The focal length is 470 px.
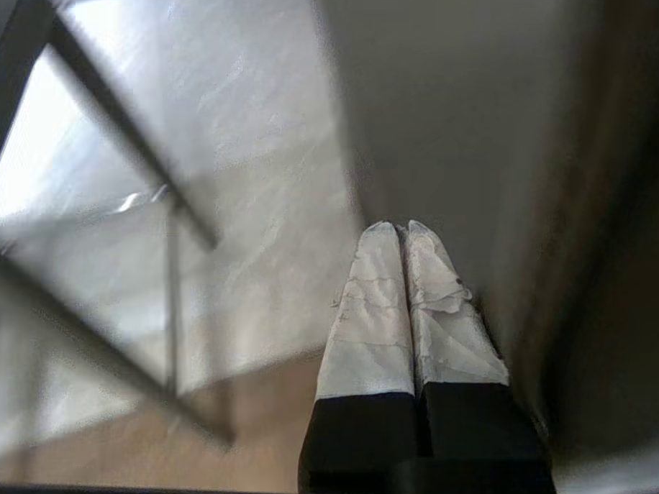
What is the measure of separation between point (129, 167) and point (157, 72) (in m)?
0.335

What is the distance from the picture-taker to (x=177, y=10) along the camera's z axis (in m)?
1.427

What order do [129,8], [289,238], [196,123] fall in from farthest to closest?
[129,8], [196,123], [289,238]

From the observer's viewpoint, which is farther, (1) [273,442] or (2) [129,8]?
(2) [129,8]

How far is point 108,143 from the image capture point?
3.879ft

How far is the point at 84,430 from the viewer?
81.6cm

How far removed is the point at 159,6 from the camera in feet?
4.768

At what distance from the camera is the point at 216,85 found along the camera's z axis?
1218 mm

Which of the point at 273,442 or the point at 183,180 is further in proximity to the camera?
the point at 183,180

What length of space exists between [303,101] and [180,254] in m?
0.462

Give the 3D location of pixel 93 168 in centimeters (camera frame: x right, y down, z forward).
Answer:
(-56.3, -18.8, 114.6)

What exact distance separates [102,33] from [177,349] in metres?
1.092

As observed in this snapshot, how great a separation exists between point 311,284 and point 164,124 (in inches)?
24.15

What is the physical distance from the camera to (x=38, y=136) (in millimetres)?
1251

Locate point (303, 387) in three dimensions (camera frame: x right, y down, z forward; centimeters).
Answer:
(-4.1, 23.5, 78.4)

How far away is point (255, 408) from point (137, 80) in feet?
3.180

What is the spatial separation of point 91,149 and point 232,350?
68.9cm

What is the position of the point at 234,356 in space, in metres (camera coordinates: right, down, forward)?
(-0.167, 0.194, 0.834)

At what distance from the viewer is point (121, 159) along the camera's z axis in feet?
3.758

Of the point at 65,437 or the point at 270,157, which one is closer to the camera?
the point at 65,437

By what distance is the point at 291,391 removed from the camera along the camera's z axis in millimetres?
783

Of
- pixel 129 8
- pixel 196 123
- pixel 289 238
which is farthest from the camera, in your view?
pixel 129 8

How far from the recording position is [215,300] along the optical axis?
89.7 cm
